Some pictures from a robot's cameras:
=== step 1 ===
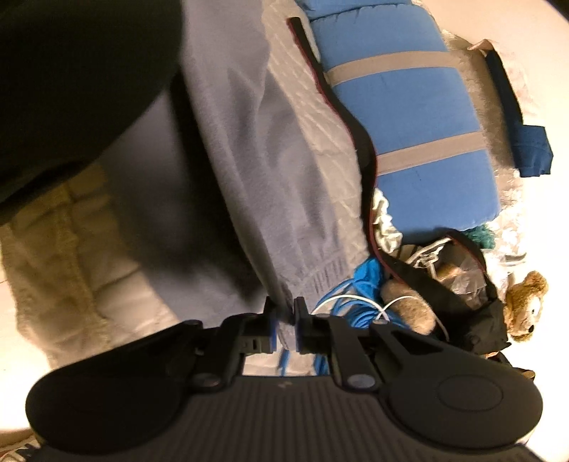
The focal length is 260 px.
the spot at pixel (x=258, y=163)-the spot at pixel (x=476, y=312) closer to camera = the spot at pixel (x=258, y=163)
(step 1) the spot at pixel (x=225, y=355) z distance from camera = 2.7 inches
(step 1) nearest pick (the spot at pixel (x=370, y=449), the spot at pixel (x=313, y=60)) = the spot at pixel (x=370, y=449)
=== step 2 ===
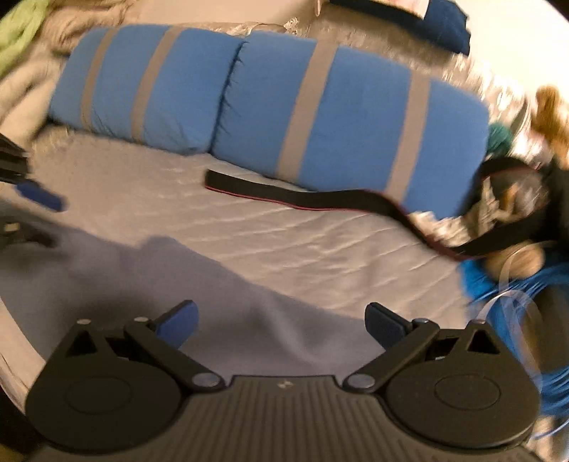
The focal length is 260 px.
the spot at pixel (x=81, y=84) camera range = 19.2 inches
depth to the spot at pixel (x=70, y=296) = 8.2 inches
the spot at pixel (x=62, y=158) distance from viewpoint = 19.0 inches
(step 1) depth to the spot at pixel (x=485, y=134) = 20.2 inches
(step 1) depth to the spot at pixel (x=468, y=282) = 17.4 inches
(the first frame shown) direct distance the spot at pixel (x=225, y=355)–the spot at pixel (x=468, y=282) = 21.7 inches
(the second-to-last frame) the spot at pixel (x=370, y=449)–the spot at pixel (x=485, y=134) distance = 30.9 inches
